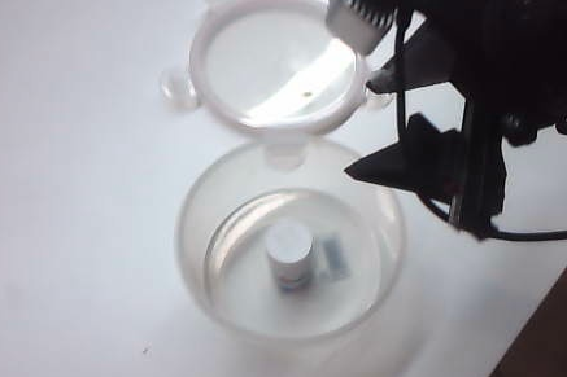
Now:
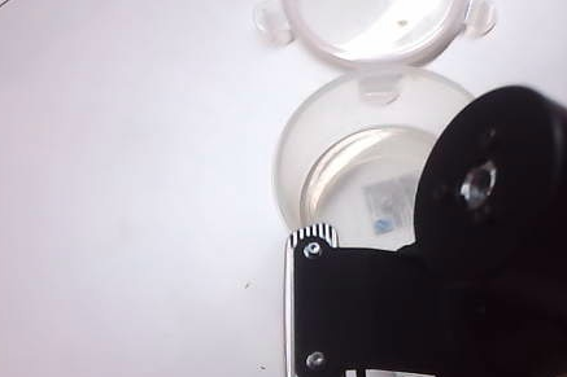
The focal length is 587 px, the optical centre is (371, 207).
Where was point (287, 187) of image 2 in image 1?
[190, 250]
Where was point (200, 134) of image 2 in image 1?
[101, 197]
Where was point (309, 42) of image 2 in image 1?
[216, 108]
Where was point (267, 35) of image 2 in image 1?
[174, 101]
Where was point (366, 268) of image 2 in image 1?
moved
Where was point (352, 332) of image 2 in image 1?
moved
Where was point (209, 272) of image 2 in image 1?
[107, 339]
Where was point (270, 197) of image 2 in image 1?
[174, 260]
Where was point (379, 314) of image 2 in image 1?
moved
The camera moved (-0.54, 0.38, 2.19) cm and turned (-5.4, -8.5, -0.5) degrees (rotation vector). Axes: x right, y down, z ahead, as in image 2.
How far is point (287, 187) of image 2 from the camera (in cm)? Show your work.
In image 1: (190, 250)
Lens distortion: small
Without the rotation = (190, 250) rotated by (5.4, 8.5, 0.5) degrees = (282, 193)
Shift in y = 193 − 187 = 6 px, too small to triangulate
Depth ≈ 45.9 cm
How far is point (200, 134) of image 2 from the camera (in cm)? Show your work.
In image 1: (101, 197)
Lens distortion: small
Without the rotation = (101, 197) rotated by (5.4, 8.5, 0.5) degrees = (200, 141)
Shift in y = 141 − 134 = 7 px, too small to triangulate
Depth ≈ 47.6 cm
